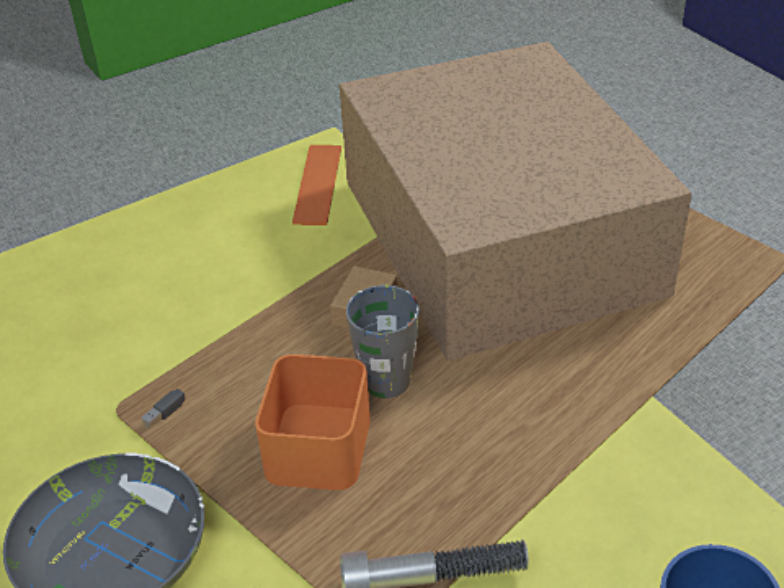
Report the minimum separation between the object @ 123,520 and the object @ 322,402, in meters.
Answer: 0.048
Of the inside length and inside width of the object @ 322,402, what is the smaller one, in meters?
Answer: 0.062
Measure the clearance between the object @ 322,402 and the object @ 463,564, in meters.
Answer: 0.065
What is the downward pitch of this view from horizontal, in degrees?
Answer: 42
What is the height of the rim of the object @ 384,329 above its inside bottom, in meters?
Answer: 0.070
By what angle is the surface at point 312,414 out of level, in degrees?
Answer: 2
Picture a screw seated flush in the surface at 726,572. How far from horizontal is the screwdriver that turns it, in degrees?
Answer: 2
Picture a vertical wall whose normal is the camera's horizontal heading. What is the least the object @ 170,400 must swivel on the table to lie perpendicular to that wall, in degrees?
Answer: 39
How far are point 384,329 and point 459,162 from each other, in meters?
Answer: 0.145
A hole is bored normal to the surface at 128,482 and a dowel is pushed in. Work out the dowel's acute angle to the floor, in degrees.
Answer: 46
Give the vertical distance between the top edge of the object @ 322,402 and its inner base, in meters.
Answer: 0.050
